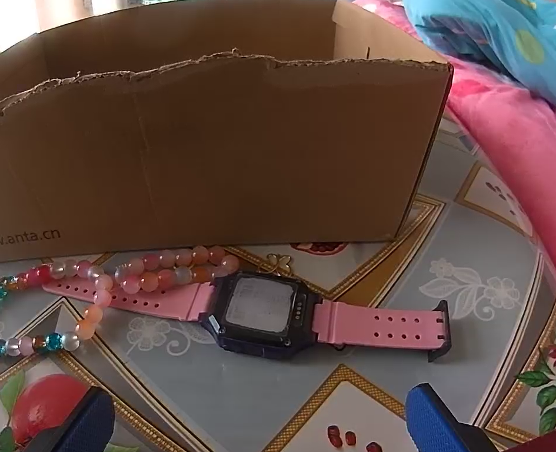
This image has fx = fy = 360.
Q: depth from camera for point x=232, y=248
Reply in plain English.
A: From where the picture was taken, point x=232, y=248 is about 0.208 m away.
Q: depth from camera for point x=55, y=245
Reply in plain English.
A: From where the picture was taken, point x=55, y=245 is about 0.191 m away.
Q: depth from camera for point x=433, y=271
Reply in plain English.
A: From where the picture was taken, point x=433, y=271 is about 0.195 m away.
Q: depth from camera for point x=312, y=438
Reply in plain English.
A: From where the picture was taken, point x=312, y=438 is about 0.132 m away.
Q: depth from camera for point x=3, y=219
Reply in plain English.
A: From where the picture was taken, point x=3, y=219 is about 0.170 m away.
